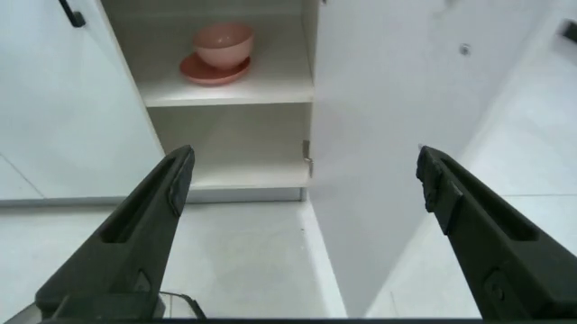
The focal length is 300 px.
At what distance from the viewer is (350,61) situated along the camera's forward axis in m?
0.434

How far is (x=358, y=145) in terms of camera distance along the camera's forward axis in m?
0.447

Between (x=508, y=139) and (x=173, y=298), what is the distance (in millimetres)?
1275

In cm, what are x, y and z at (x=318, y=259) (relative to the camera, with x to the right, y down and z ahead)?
(8.2, 25.9, 80.3)

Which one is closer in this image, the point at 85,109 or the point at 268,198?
the point at 85,109

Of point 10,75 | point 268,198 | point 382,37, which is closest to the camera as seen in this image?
point 382,37

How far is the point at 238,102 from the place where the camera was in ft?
2.097

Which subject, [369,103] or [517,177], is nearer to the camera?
[369,103]

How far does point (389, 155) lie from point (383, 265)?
0.168 meters

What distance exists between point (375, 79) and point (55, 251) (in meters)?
0.961

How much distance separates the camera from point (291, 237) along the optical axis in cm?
84.7

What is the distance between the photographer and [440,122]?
10.26 inches

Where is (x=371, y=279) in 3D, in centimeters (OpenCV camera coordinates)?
(13.3, 18.4, 47.1)

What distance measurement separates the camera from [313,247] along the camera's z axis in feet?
2.709

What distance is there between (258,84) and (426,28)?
1.470 feet

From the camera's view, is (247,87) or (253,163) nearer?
(247,87)

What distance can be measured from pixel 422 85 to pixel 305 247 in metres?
0.632

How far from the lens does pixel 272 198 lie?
92.5cm

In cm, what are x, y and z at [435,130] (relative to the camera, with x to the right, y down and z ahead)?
(13.5, -3.2, 27.0)

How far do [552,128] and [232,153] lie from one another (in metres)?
1.256

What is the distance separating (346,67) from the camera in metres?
0.449

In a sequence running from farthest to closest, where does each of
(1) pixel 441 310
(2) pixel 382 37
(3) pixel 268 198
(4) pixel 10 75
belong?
(3) pixel 268 198 > (1) pixel 441 310 > (4) pixel 10 75 > (2) pixel 382 37

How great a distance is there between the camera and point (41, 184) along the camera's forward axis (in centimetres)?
77.8
